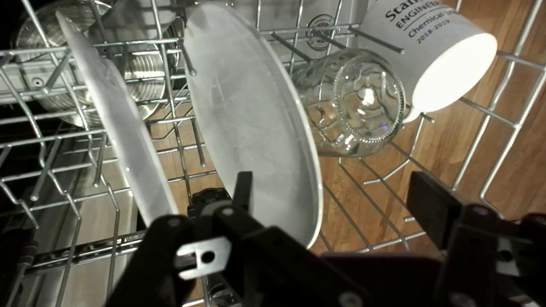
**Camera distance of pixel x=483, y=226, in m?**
That's 0.108 m.

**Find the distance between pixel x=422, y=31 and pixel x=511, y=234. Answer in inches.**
They're about 8.1 in apart.

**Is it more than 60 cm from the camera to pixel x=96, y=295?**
no

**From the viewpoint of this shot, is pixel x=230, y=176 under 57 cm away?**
yes

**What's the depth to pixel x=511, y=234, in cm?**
About 11.0 cm from the camera.

